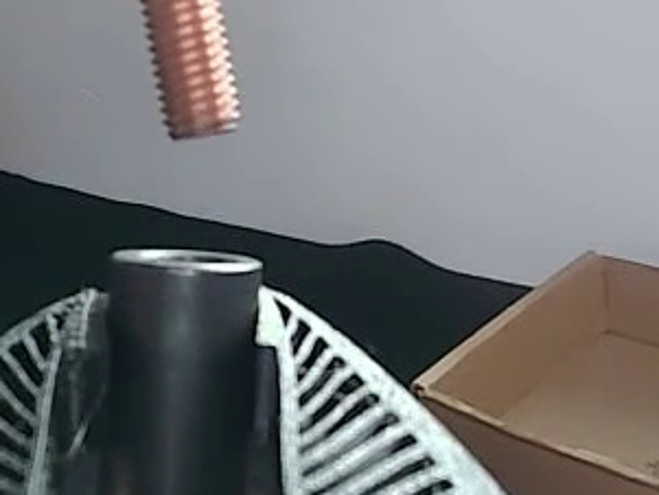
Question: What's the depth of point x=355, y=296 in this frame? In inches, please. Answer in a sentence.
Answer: Relative to the camera, point x=355, y=296 sits at a depth of 21 inches.

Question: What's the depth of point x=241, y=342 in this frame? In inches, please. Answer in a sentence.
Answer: Relative to the camera, point x=241, y=342 sits at a depth of 5 inches.

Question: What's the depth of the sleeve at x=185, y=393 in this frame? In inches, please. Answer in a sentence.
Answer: Relative to the camera, the sleeve at x=185, y=393 sits at a depth of 5 inches.

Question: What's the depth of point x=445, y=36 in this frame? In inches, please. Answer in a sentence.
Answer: Relative to the camera, point x=445, y=36 sits at a depth of 20 inches.

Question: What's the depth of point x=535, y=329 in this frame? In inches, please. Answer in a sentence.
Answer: Relative to the camera, point x=535, y=329 sits at a depth of 17 inches.

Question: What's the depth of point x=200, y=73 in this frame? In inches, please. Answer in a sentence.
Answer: Relative to the camera, point x=200, y=73 sits at a depth of 5 inches.

